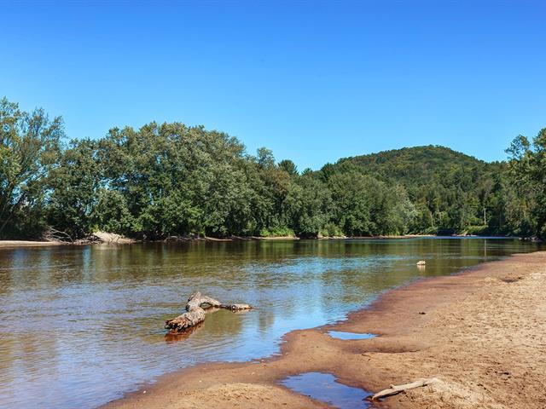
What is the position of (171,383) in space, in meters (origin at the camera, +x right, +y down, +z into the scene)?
(-2.16, 3.81, 10.37)

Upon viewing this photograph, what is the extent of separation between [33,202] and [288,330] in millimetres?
71026

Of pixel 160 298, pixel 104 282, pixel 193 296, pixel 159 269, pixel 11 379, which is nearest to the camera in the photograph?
pixel 11 379

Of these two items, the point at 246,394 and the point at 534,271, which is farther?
the point at 534,271

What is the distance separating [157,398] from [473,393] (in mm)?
5886

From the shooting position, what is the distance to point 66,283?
90.4ft

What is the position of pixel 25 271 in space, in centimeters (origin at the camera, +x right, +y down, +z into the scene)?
(-1686, 456, 3322)

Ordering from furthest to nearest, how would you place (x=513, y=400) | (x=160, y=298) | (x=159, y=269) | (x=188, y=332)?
(x=159, y=269) → (x=160, y=298) → (x=188, y=332) → (x=513, y=400)

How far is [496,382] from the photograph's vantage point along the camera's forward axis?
952 cm

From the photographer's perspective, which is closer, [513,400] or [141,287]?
[513,400]

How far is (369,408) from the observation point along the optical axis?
8836mm

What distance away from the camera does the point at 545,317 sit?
15344mm

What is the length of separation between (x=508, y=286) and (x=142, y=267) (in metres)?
25.3

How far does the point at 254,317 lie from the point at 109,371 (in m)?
7.30

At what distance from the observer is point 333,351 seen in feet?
42.6

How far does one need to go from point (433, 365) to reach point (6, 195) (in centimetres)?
7516

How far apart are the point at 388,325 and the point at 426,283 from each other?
41.4ft

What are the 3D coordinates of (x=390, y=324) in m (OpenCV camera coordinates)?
(3.96, 4.05, 16.50)

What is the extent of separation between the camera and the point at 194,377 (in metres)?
10.7

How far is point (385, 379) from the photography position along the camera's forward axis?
1032 centimetres

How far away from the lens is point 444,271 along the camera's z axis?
3528cm

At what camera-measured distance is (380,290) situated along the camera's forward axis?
25.1 metres

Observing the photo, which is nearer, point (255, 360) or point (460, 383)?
point (460, 383)
